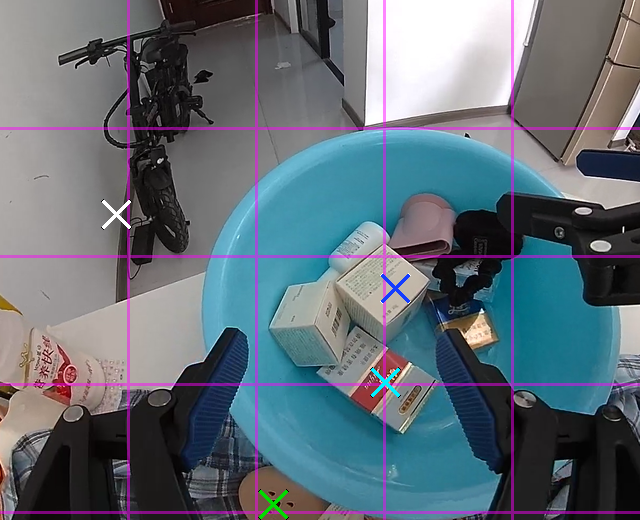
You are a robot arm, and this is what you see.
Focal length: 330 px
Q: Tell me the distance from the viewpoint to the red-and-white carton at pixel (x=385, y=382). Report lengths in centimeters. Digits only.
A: 24.9
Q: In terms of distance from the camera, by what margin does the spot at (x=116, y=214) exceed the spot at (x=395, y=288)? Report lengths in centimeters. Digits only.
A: 102.6
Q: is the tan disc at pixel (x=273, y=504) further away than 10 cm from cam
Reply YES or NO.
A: YES
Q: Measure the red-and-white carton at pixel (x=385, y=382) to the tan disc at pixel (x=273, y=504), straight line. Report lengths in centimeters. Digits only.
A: 14.0
